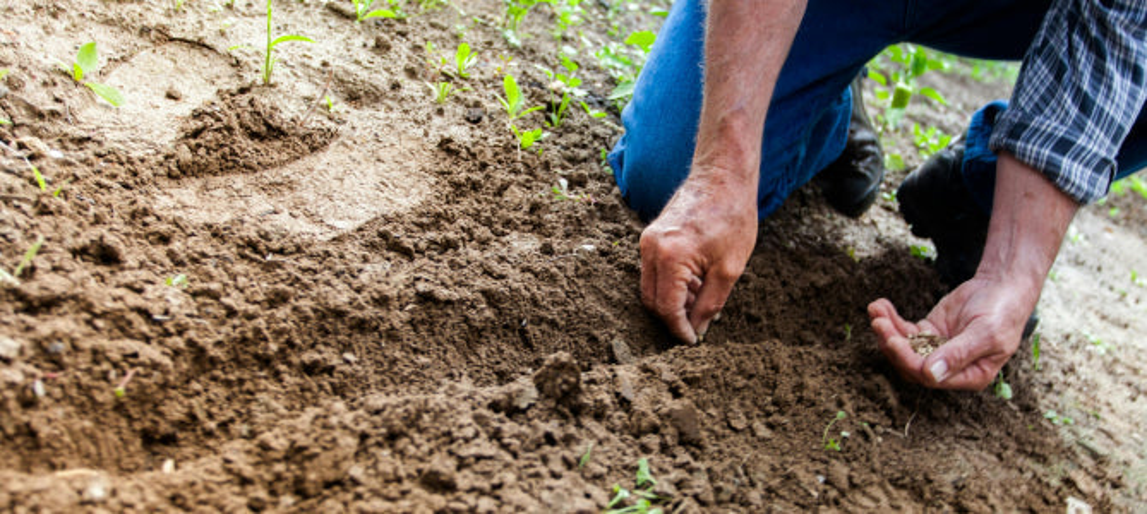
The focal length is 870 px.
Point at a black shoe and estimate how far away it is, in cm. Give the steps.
Position in the image: (948, 218)
Edge pixels: (923, 165), (1022, 338)
Span in pixels = √((1022 - 923)² + (338 - 165)²) = 199 px
Actual span ≈ 18.0 cm
Distance = focal length · actual span / span in pixels = 870 · 18.0 / 199 = 78.7 cm
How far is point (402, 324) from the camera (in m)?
0.531
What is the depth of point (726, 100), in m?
0.574
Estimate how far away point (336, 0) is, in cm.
76.9
